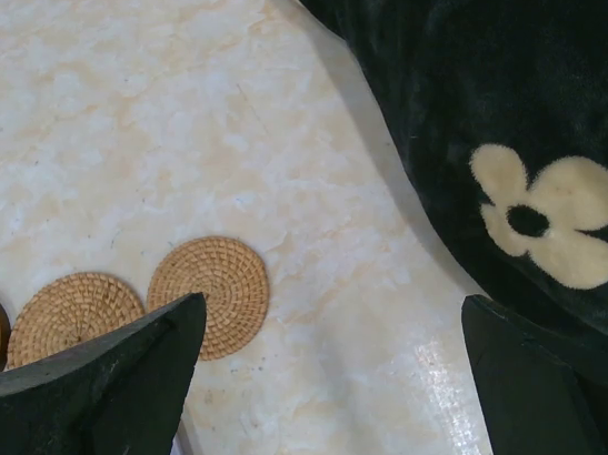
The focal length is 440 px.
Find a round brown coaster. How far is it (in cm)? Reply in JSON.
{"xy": [219, 268], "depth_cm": 35.1}
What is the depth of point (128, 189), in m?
0.376
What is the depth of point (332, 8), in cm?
37.9
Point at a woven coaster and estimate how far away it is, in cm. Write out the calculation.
Pixel: (81, 306)
Edges: (11, 334), (128, 287)
Apparent size = √((128 - 11)² + (334 - 287)²) = 126 px
True size ≈ 9.6 cm
Distance = focal length · true size / apparent size = 440 · 9.6 / 126 = 33.5 cm
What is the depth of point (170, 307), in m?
0.127
